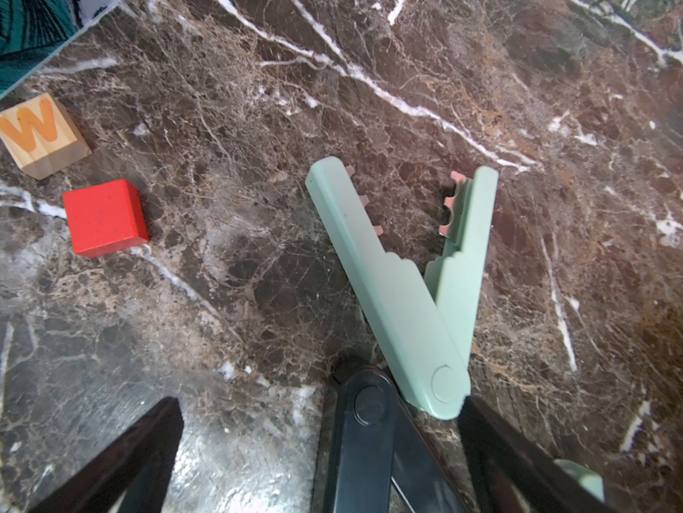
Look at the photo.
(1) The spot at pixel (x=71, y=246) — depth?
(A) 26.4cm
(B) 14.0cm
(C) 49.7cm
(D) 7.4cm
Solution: B
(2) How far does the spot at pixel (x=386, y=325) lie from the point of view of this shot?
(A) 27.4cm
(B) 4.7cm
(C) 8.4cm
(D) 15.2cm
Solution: D
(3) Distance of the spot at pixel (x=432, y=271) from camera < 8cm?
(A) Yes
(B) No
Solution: B
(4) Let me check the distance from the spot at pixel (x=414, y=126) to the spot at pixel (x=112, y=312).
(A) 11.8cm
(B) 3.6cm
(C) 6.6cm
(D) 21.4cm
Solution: D
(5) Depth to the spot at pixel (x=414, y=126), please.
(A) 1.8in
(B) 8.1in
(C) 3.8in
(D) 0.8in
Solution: B
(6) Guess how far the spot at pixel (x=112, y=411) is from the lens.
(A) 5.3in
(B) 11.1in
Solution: A
